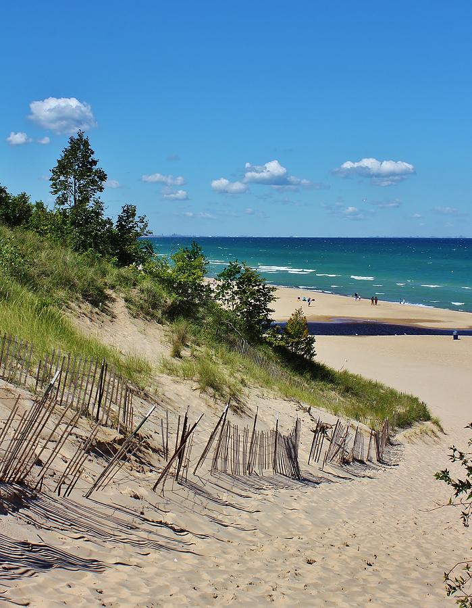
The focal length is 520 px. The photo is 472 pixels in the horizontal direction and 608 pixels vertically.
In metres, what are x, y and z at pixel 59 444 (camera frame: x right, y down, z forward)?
(-1.96, 1.56, 5.82)

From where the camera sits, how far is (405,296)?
62594 millimetres

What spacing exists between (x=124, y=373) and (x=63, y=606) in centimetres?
610

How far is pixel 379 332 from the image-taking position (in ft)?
132

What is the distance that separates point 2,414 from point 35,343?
2938 millimetres

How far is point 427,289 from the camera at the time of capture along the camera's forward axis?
68.6 meters

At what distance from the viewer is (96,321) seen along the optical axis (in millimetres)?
13891

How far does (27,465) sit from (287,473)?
4.83m

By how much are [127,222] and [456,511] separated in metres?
16.3

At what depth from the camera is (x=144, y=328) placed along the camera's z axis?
14.7 m

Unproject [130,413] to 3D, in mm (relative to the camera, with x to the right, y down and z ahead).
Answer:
(-1539, 1593, 7652)

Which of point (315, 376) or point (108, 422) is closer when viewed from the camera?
point (108, 422)

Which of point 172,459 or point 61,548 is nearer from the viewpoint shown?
point 61,548

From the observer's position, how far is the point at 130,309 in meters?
15.2

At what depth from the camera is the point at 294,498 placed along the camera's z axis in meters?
7.71

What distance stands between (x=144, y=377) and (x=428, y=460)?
26.7ft

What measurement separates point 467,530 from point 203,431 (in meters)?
4.66

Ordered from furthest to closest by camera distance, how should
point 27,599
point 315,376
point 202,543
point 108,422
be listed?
1. point 315,376
2. point 108,422
3. point 202,543
4. point 27,599

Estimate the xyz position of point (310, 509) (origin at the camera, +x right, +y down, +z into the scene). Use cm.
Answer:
(108, 295, 752)

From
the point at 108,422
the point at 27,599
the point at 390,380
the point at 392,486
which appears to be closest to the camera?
the point at 27,599

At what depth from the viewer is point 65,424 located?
652 centimetres

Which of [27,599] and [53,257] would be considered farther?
[53,257]

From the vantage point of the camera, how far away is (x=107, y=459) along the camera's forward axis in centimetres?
623
